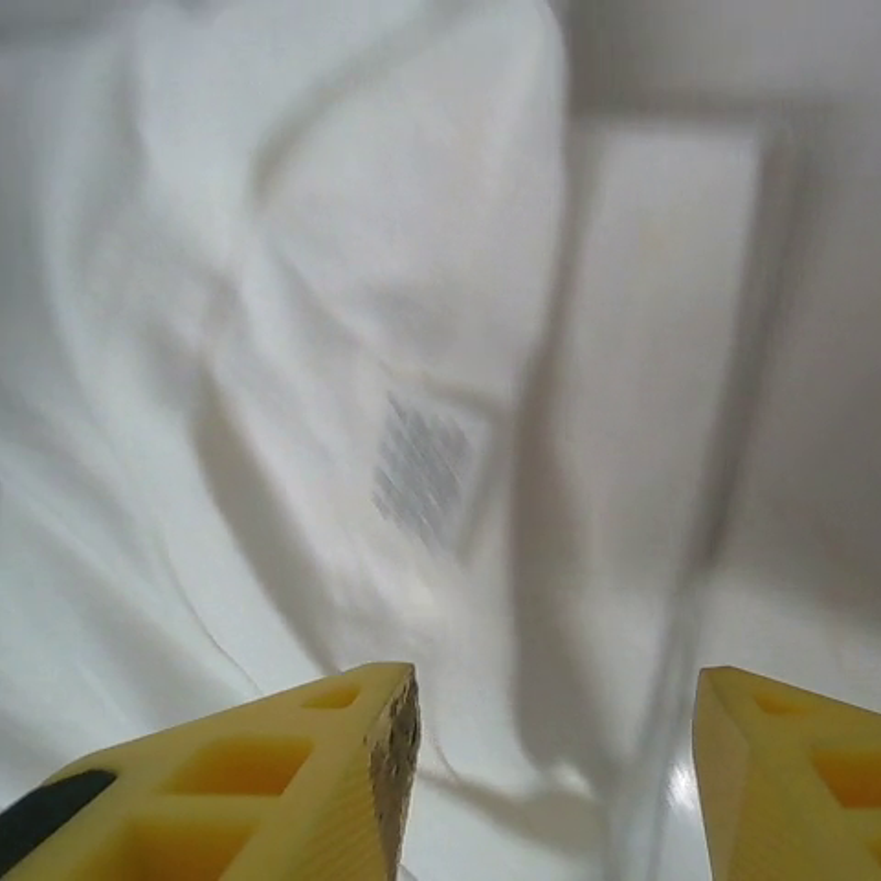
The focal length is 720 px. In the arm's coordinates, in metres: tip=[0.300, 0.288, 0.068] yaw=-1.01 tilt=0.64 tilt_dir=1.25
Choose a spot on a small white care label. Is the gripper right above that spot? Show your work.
Small white care label: at (434, 439)
Going straight down, the gripper lands at: (667, 618)
Error right in the picture ≈ -0.053 m
Error up in the picture ≈ 0.034 m
Picture right, in the arm's axes = (cos(yaw), sin(yaw)) = (cos(-1.01), sin(-1.01)) = (0.532, -0.847)
Picture up, in the arm's axes = (-sin(yaw), cos(yaw)) = (0.847, 0.532)
Move = error right × picture right + error up × picture up = -0.053 × (0.532, -0.847) + 0.034 × (0.847, 0.532) = (0.001, 0.063) m
Target = tip + move = (0.300, 0.288) + (0.001, 0.063) = (0.301, 0.351) m
Length of the move = √(0.001² + 0.063²) = 0.063 m
Lined up (within 0.02 m)? 0.063 ≥ 0.02, so no
